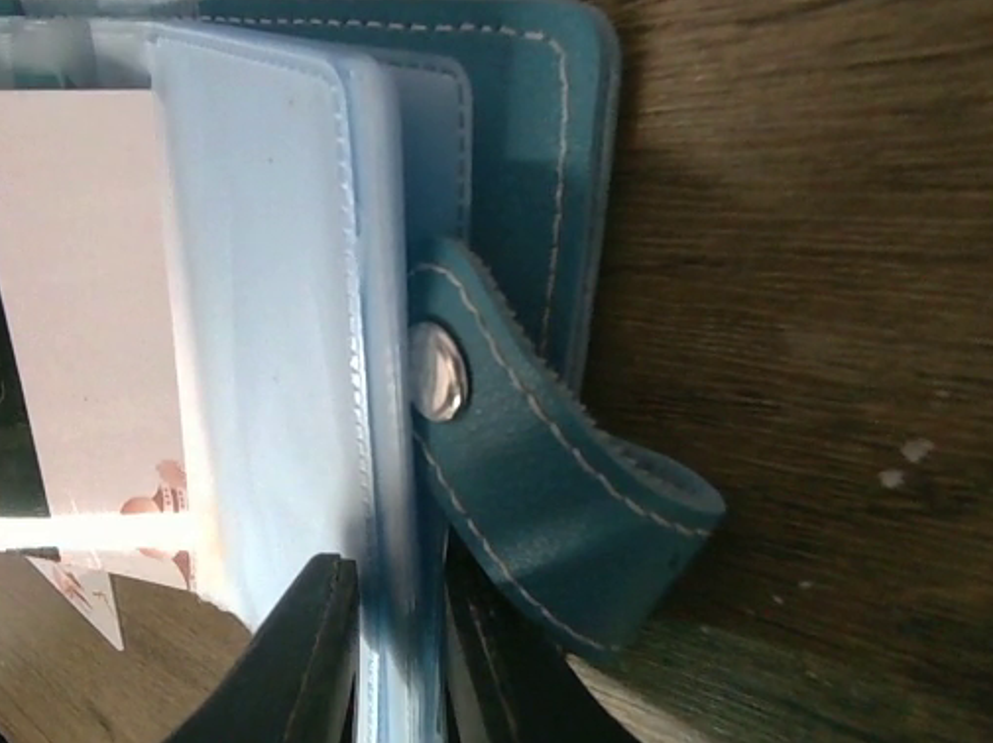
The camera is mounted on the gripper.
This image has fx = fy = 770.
**How do I get my jaws over to the card holder located at (549, 126)? Need all three directions. Round it.**
1 centimetre to the right / 6 centimetres up / 0 centimetres back.

**For alignment with the white-pink card located at (77, 284), what lateral step should the arm take? Round it.**
5 centimetres to the left.

**Measured only along the gripper's pointing direction, how far away from the fingertips is the white-pink card located at (77, 284)? Round it.**
4 centimetres.

**For the gripper to line up with the white-pink card located at (77, 284), what vertical move in the tool frame is needed? Round it.**
3 centimetres up.

